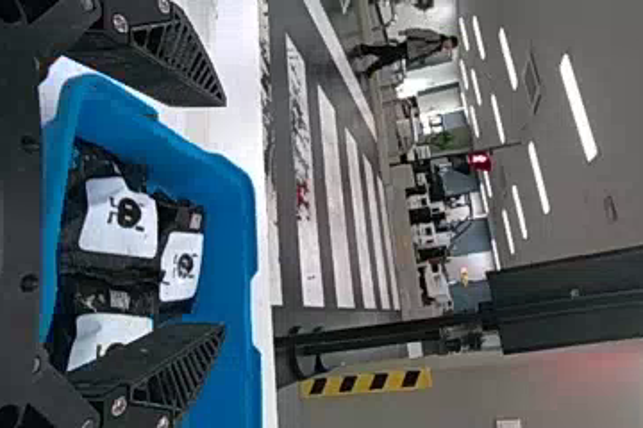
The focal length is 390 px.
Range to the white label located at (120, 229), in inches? 11.7 in
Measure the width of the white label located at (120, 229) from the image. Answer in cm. 5.0 cm
